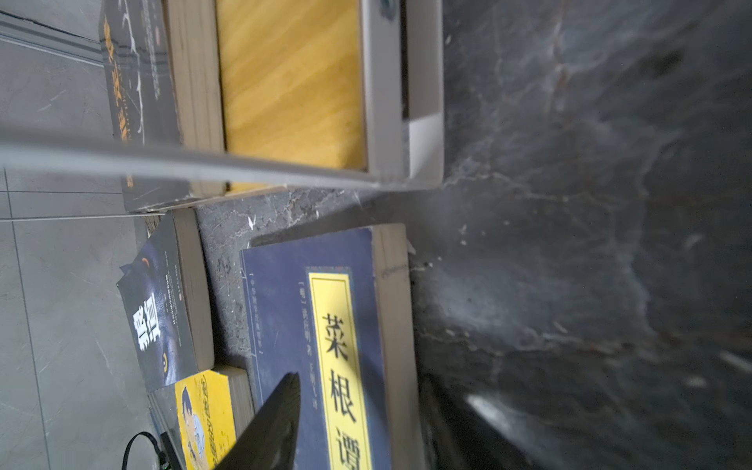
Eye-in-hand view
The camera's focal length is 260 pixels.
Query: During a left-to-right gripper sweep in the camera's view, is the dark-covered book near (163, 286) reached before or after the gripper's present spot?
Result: Before.
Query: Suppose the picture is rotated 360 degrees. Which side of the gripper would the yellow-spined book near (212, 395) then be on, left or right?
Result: Left.
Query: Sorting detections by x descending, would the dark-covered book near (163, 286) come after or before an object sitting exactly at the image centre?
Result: After.
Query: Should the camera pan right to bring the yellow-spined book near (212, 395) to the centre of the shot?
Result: No.
